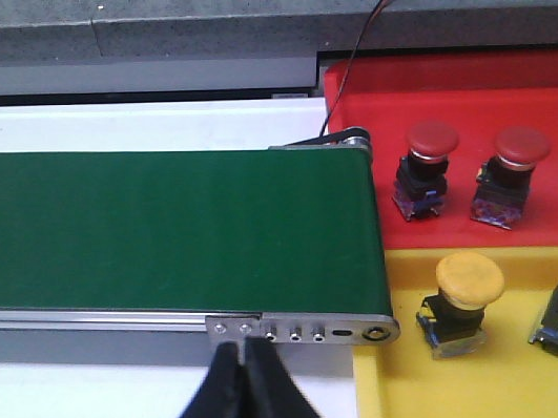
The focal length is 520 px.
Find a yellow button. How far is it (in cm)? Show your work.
Position in the image: (470, 277)
Opposite edges: (456, 252), (484, 304)
Apparent span = √((484 − 456)² + (304 − 252)²) = 59 px
True span ≈ 3.5 cm
Depth = focal length × true span ÷ apparent span = 520 × 3.5 ÷ 59 = 30.8 cm
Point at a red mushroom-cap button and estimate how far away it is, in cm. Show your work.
Position in the image: (433, 139)
Opposite edges: (407, 139), (458, 139)
Apparent span = 458 − 407 = 51 px
True span ≈ 3.6 cm
Depth = focal length × true span ÷ apparent span = 520 × 3.6 ÷ 51 = 36.7 cm
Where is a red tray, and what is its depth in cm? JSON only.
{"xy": [484, 93], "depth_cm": 53.5}
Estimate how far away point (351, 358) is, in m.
0.36
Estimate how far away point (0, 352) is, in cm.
38.8
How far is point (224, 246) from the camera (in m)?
0.34
